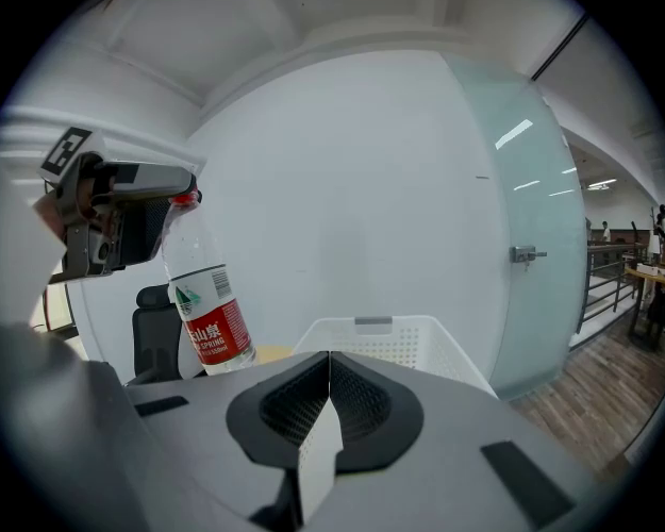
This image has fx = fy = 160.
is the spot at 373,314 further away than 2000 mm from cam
No
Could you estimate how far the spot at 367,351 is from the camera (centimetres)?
Around 32.9 cm.
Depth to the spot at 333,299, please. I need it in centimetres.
It's 84.9 cm away.
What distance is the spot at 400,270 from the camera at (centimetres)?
Roughly 75.1 cm.
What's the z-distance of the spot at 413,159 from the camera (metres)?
Estimated at 0.666 m.
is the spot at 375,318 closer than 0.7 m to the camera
Yes
